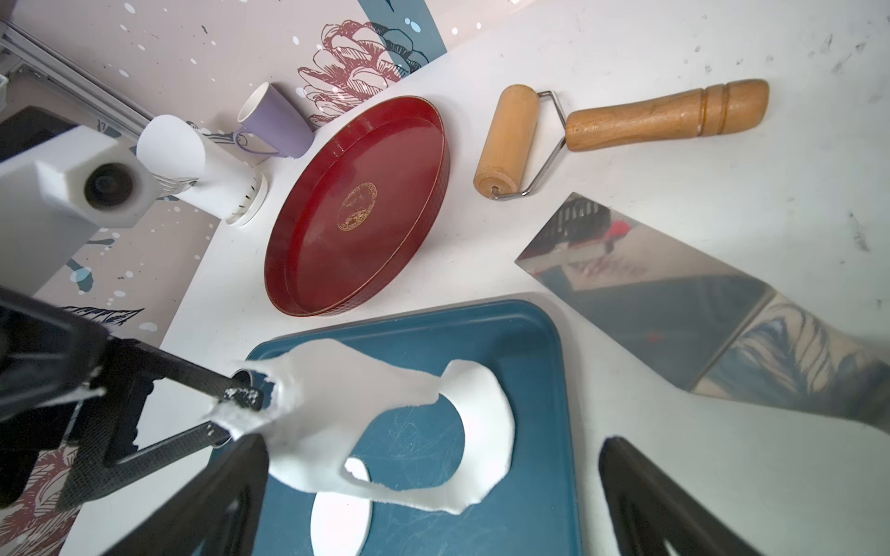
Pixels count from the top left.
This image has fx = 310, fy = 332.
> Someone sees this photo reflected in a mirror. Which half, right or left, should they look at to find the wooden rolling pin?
Left
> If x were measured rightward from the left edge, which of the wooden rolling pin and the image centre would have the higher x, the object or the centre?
The object
